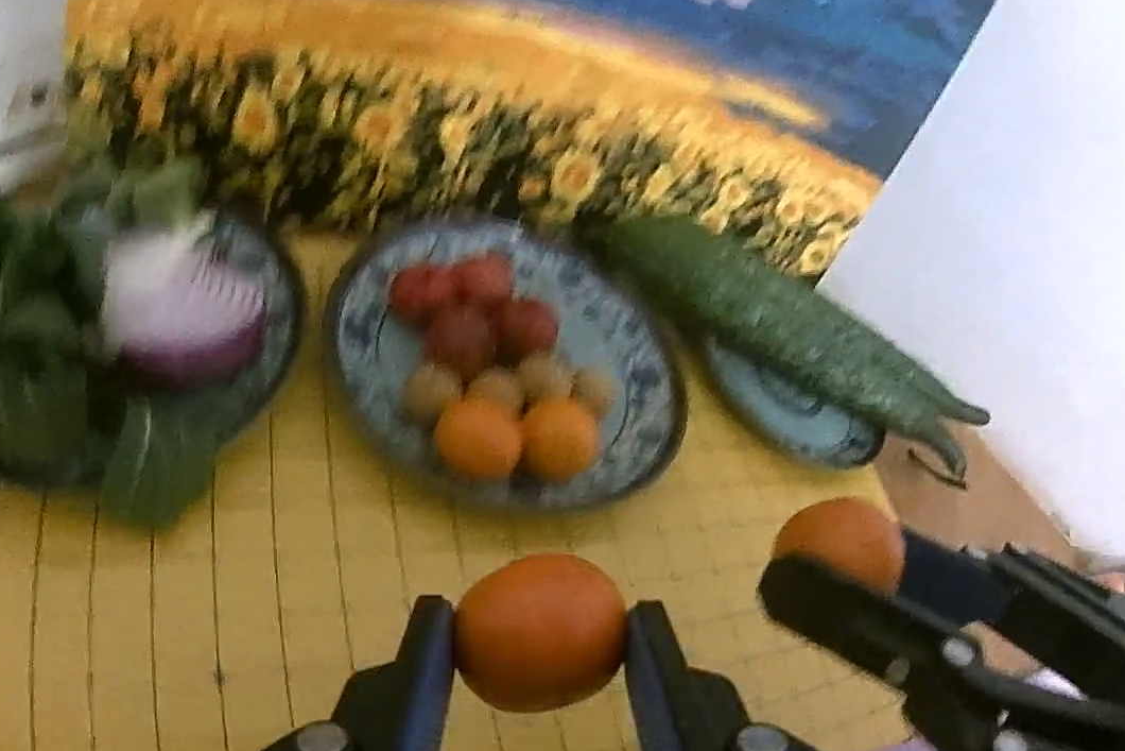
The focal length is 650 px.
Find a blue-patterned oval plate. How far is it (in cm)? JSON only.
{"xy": [610, 331], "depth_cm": 34.3}
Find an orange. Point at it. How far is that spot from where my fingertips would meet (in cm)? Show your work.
Where the fingertips would meet: at (530, 617), depth: about 13.1 cm
Orange: at (539, 633), depth: about 10.9 cm
Forward = object depth - fingertip depth = 10.9 - 13.1 = -2.2 cm
Right of the fingertips: about 0.2 cm
Down from the fingertips: about -0.3 cm
Total distance = sqrt(forward^2 + right^2 + down^2) = sqrt((-2.2)^2 + 0.2^2 + (-0.3)^2) = 2.2 cm
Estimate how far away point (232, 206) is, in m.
0.29
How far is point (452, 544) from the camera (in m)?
0.25
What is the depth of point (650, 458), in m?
0.29
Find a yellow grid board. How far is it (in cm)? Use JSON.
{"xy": [174, 652], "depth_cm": 19.1}
